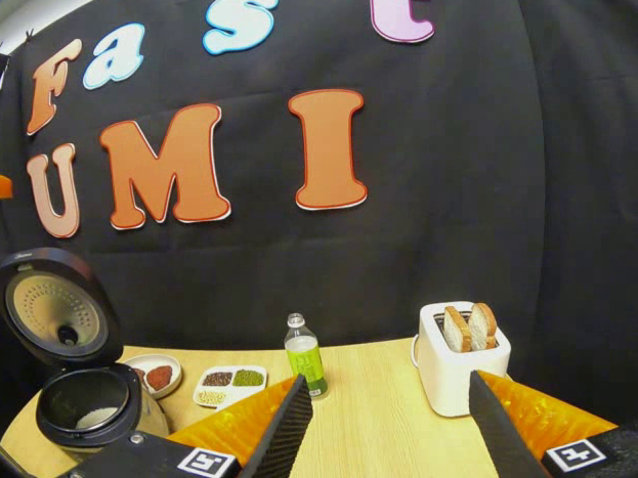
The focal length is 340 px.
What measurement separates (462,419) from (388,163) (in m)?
0.629

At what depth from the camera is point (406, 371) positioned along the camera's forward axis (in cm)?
63.5

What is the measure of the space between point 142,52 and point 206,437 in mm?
957

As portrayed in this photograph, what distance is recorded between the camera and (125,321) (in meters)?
0.846

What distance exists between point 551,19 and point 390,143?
0.648 m

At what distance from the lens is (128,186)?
745mm

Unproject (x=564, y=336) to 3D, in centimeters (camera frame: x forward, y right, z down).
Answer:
(65.2, 63.3, 30.4)

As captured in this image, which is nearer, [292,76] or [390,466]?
[390,466]

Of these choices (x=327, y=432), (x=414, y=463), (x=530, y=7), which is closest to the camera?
(x=414, y=463)

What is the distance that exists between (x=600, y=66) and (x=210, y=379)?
4.049ft

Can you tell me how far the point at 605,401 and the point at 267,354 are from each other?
0.885 meters

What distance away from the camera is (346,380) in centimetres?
64.1

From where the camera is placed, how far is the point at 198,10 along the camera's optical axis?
62.5cm

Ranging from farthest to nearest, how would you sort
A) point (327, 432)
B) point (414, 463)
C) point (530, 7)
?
point (530, 7)
point (327, 432)
point (414, 463)

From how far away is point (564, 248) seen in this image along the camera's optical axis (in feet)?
2.171

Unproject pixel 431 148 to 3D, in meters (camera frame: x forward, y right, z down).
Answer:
(0.715, 0.260, -0.243)

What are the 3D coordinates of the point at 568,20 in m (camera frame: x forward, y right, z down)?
(0.472, 0.603, -0.658)

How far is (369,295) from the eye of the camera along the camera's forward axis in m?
0.810

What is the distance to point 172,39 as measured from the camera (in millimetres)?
645

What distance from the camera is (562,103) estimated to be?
0.596m

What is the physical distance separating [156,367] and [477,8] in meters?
1.387

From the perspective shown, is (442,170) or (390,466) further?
(442,170)

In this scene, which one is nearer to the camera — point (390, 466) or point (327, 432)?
point (390, 466)
